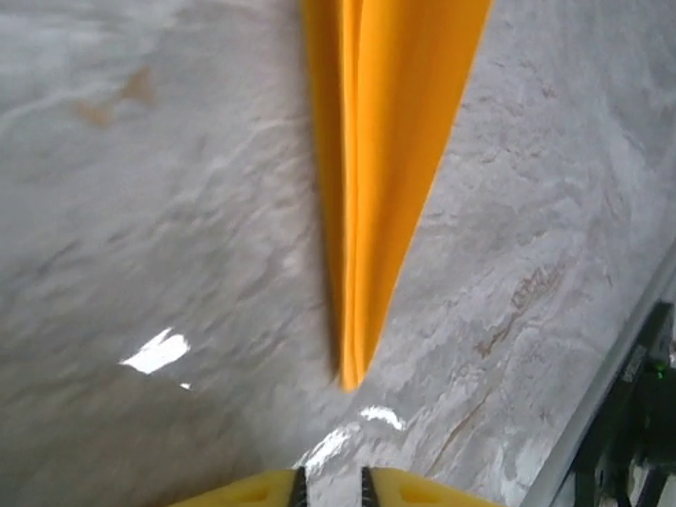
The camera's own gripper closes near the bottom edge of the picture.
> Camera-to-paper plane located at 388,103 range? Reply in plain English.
The paper plane located at 388,103 is at a depth of 0.105 m.
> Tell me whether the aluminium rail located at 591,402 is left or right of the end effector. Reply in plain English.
To line up with the aluminium rail located at 591,402, the gripper must shift right.
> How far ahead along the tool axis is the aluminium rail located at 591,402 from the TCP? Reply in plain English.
Along the tool axis, the aluminium rail located at 591,402 sits beyond the tool tip by 0.159 m.
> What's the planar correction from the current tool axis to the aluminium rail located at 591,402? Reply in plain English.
To line the gripper up with the aluminium rail located at 591,402 in its own frame, it should move 0.134 m right and 0.098 m down.
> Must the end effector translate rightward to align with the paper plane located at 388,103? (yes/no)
Yes.
